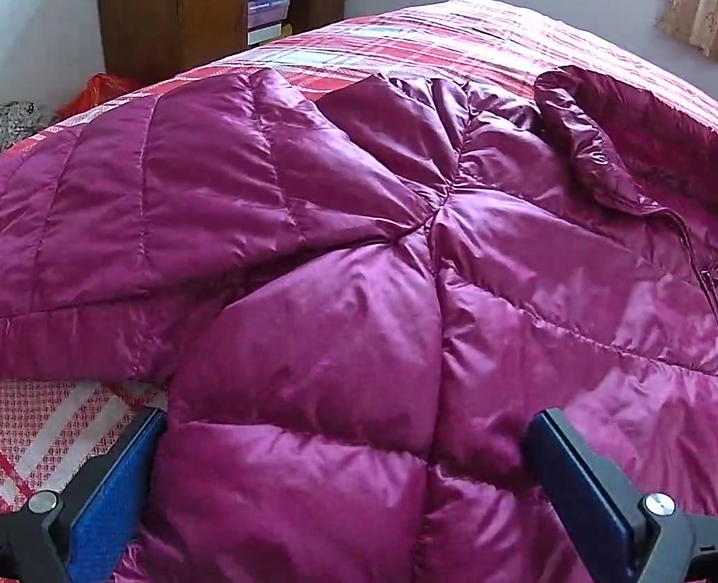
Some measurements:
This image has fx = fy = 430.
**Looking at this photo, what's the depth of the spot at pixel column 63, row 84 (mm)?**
1268 millimetres.

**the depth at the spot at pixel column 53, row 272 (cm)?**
11.6 centimetres from the camera.

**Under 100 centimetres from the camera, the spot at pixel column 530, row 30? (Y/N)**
Y

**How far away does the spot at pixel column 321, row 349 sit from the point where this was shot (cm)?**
That's 10.1 centimetres.

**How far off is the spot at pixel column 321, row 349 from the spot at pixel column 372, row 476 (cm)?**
Roughly 3.2 centimetres.

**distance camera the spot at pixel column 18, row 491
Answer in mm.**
Maybe 85 millimetres.

